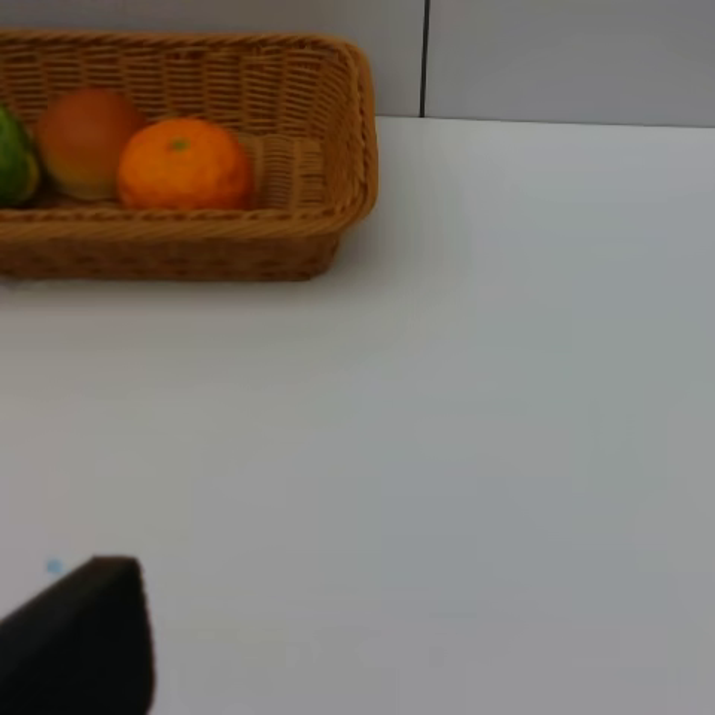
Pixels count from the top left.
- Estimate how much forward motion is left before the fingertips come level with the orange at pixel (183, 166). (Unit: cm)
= 40.5
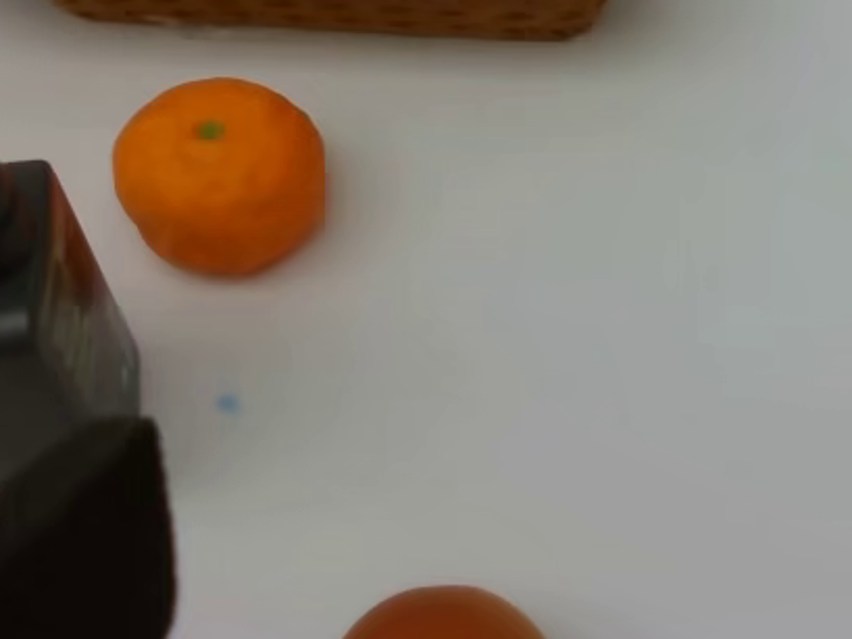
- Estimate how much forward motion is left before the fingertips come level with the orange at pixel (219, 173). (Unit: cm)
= 29.9
